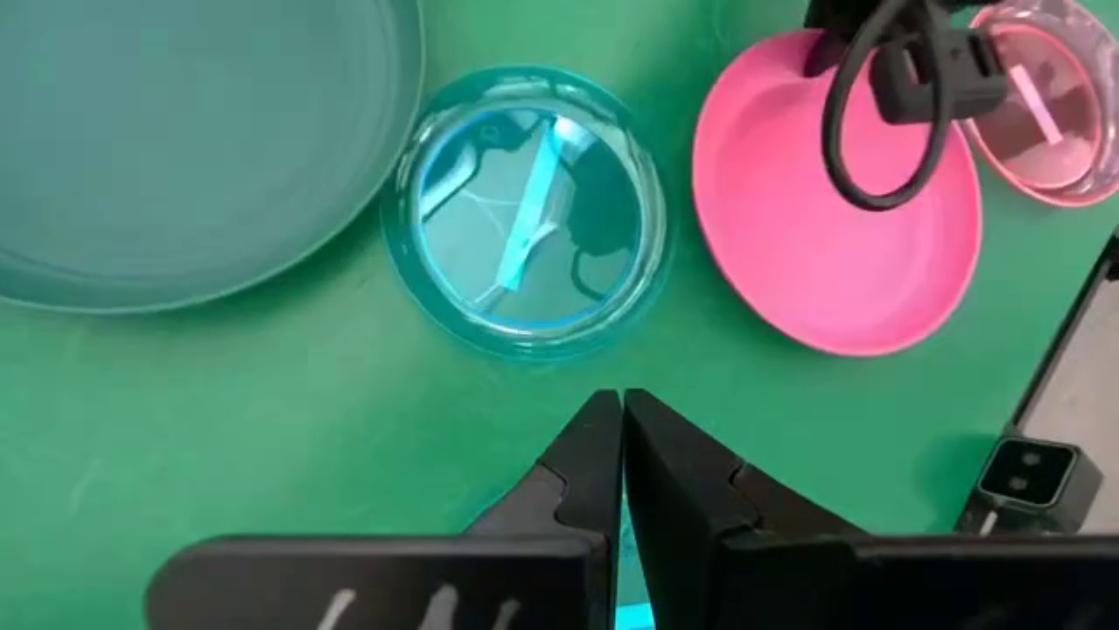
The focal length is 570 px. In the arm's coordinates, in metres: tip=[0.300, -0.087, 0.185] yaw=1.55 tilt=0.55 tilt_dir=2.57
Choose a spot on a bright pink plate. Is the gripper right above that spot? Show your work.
Bright pink plate: at (852, 277)
Where the gripper would land: (474, 398)
Gap right in the image ≈ 0.230 m
Gap up in the image ≈ 0.073 m
Image right, in the arm's axes = (cos(yaw), sin(yaw)) = (cos(1.55), sin(1.55)) = (0.021, 1.000)
Image up, in the arm's axes = (-sin(yaw), cos(yaw)) = (-1.000, 0.021)
Move = gap right × image right + gap up × image up = 0.230 × (0.021, 1.000) + 0.073 × (-1.000, 0.021) = (-0.068, 0.232) m
Target = tip + move = (0.300, -0.087) + (-0.068, 0.232) = (0.232, 0.145) m
Distance to move = √((-0.068)² + 0.232²) = 0.242 m
Lined up (within 0.02 m)? 0.242 ≥ 0.02, so no
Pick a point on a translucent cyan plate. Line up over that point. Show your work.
Translucent cyan plate: at (527, 219)
Where the gripper would land: (474, 398)
Gap right in the image ≈ 0.026 m
Gap up in the image ≈ 0.094 m
Image right, in the arm's axes = (cos(yaw), sin(yaw)) = (cos(1.55), sin(1.55)) = (0.021, 1.000)
Image up, in the arm's axes = (-sin(yaw), cos(yaw)) = (-1.000, 0.021)
Move = gap right × image right + gap up × image up = 0.026 × (0.021, 1.000) + 0.094 × (-1.000, 0.021) = (-0.093, 0.028) m
Target = tip + move = (0.300, -0.087) + (-0.093, 0.028) = (0.207, -0.059) m
Distance to move = √((-0.093)² + 0.028²) = 0.097 m
Lined up to begin with (within 0.02 m)? 0.097 ≥ 0.02, so no
